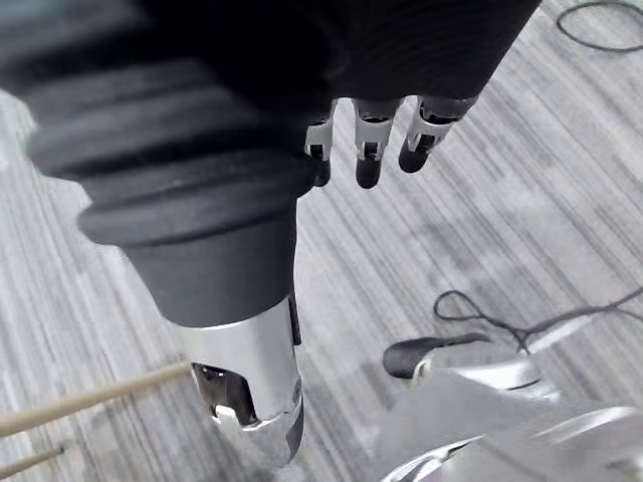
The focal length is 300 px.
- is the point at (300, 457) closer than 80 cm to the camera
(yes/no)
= Yes.
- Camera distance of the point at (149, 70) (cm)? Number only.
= 4.3
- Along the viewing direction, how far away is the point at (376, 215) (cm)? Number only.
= 65.3
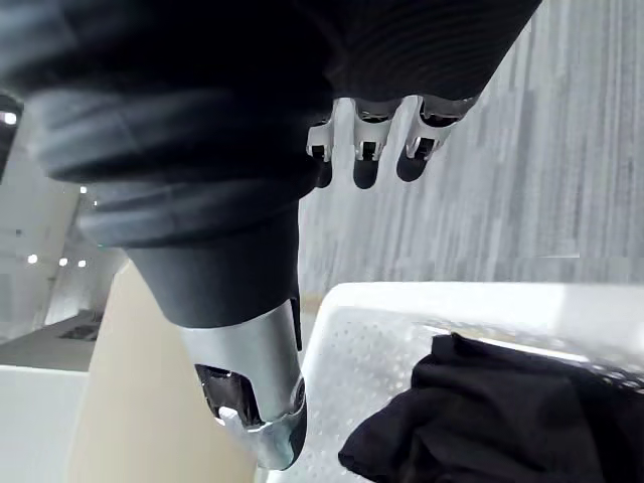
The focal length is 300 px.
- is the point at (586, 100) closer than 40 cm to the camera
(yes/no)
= No.
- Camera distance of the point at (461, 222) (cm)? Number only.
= 90.5
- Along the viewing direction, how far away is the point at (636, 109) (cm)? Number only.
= 57.5
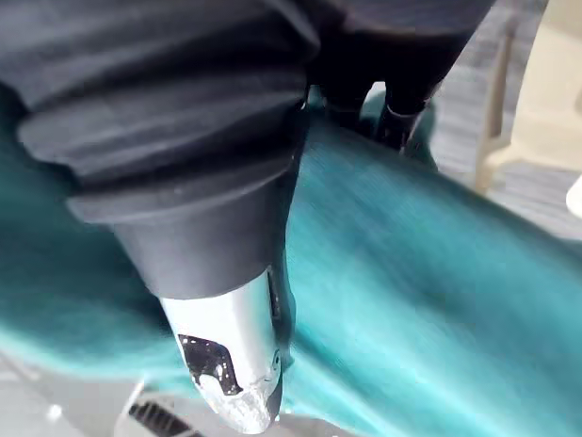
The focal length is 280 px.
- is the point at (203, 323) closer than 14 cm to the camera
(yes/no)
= Yes.
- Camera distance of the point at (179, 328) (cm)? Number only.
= 7.3
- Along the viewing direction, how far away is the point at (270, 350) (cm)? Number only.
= 8.1
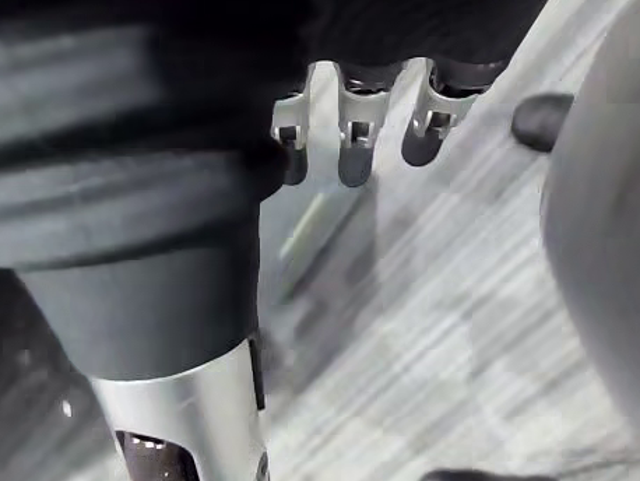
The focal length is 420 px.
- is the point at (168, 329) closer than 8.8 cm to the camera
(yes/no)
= Yes.
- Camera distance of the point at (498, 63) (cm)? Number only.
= 11.4
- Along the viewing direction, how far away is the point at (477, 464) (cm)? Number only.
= 61.2
